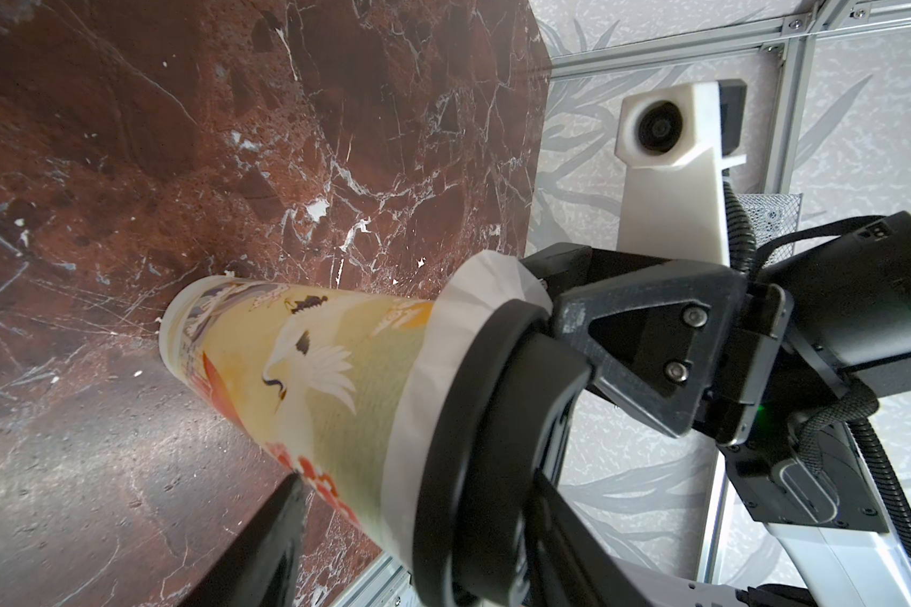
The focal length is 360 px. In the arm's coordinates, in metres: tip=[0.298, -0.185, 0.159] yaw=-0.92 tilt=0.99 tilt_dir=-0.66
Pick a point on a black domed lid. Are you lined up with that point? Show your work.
Black domed lid: at (477, 439)
Spot straight below the gripper: (213, 384)
Error right in the picture: about 0.000 m
Error up in the picture: about 0.023 m, after correcting for the viewing angle (in raw pixels, the point is below the landing spot)
Picture right, in the arm's axes = (cos(yaw), sin(yaw)) = (cos(-0.92), sin(-0.92)) = (0.606, -0.796)
Picture up, in the arm's axes = (-sin(yaw), cos(yaw)) = (0.796, 0.606)
Move = error right * picture right + error up * picture up = 0.000 * (0.606, -0.796) + 0.023 * (0.796, 0.606) = (0.018, 0.014) m
New position = tip + move = (0.298, -0.185) + (0.018, 0.014) = (0.316, -0.171) m
Length of the move = sqrt(0.018^2 + 0.014^2) = 0.023 m
Lined up (within 0.02 m)? 0.023 >= 0.02, so no
